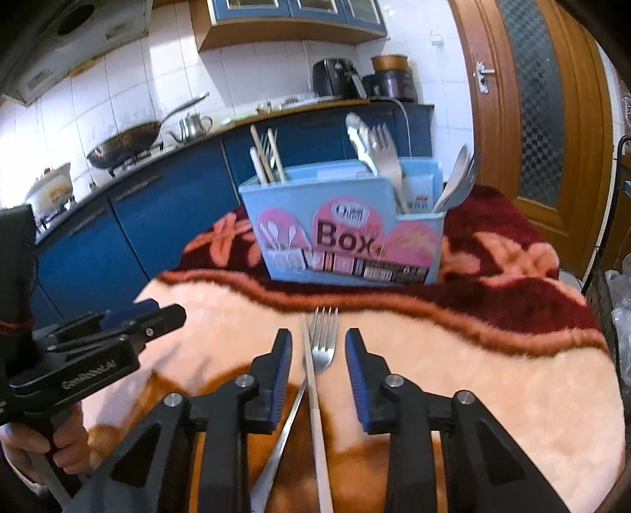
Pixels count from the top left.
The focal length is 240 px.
Taking depth into account, the point at (239, 231) and the point at (377, 405) are 14.8 inches apart.
Of the pair the point at (473, 143) and the point at (172, 238), the one farther out is the point at (473, 143).
The point at (337, 93) sits 36.8 inches from the camera.
As for the point at (112, 248) and the point at (377, 405), the farther away is the point at (112, 248).
The depth at the point at (239, 231) is 15.5 inches.
Looking through the camera, the point at (483, 116) is about 31.7 inches away.
Straight-line distance, the point at (172, 238) to the point at (112, 248): 8.0 inches.
